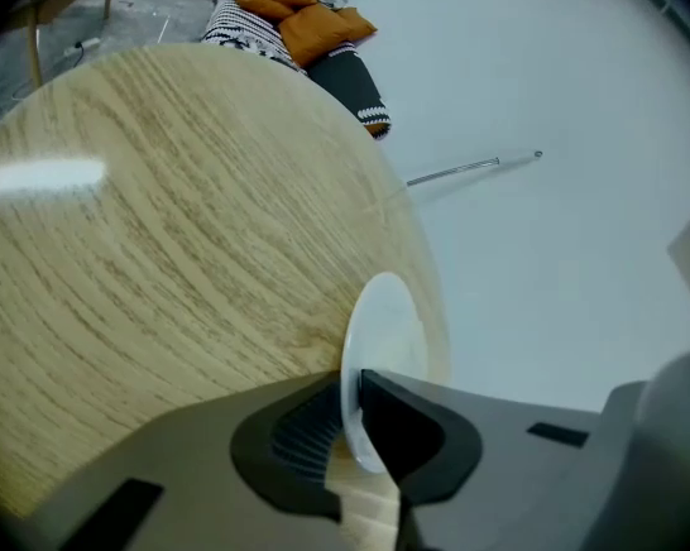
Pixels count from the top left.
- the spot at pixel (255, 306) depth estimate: 7.7 cm
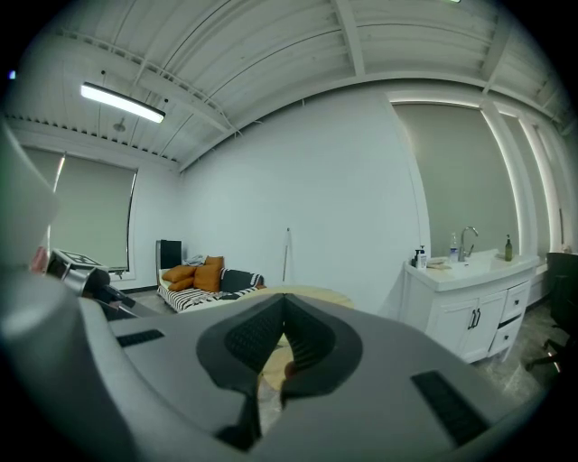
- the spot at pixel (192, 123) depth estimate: 152.5 cm
